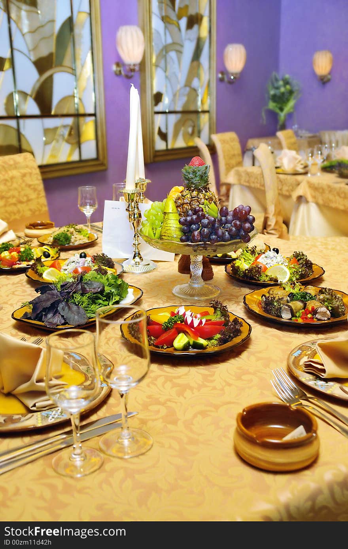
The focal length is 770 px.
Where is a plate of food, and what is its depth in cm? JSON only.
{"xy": [75, 301], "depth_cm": 159.3}
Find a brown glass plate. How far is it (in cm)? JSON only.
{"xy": [66, 326], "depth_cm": 154.0}
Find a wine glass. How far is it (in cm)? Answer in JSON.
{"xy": [123, 370], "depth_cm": 118.4}
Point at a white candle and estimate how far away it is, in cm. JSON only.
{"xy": [132, 139], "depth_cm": 191.6}
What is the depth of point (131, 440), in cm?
122.8
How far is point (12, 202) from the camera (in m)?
2.673
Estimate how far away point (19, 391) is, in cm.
130.2
